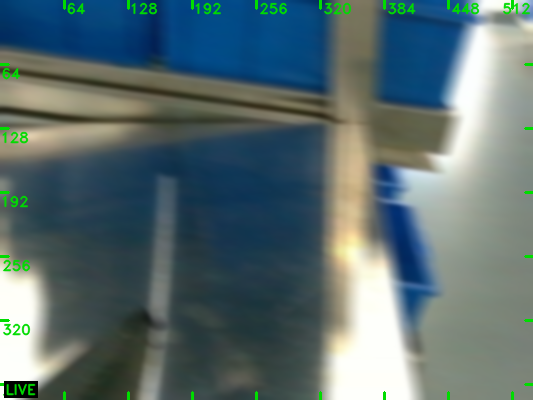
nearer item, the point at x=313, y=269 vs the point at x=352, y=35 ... The point at x=313, y=269
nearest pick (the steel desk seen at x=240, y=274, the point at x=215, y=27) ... The steel desk seen at x=240, y=274
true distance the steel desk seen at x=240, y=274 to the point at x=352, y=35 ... 38.9 centimeters
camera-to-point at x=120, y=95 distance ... 78.6 centimeters
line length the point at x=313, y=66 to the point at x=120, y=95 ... 29.2 centimeters
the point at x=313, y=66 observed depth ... 80.0 centimeters
